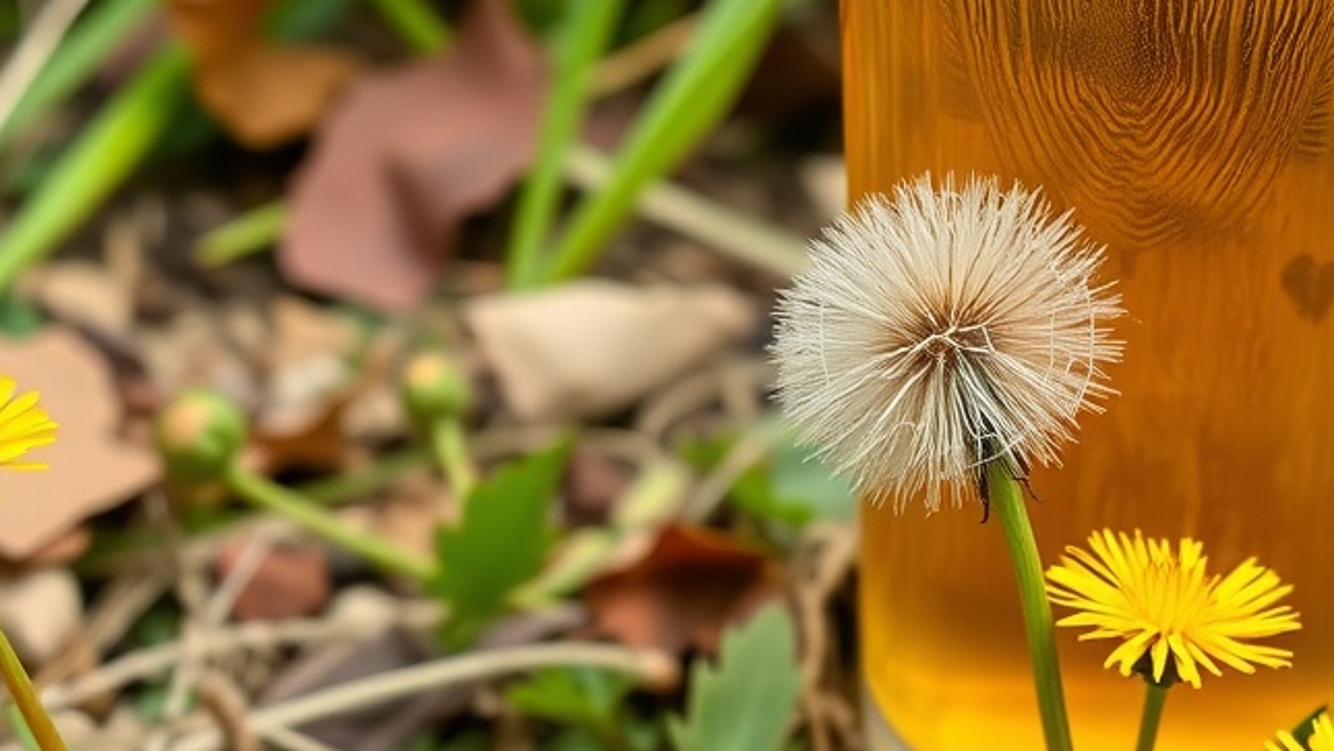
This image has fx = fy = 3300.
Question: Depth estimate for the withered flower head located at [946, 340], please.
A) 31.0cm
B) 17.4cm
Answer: A

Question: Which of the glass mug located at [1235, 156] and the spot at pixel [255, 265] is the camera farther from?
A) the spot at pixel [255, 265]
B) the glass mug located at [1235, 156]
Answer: A

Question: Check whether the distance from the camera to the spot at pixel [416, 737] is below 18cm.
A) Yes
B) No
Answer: B

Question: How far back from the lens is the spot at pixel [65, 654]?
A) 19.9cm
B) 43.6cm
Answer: B

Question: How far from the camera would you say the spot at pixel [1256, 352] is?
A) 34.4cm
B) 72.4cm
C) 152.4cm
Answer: A

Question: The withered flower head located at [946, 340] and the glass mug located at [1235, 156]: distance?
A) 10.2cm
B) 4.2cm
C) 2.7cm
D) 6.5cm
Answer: B

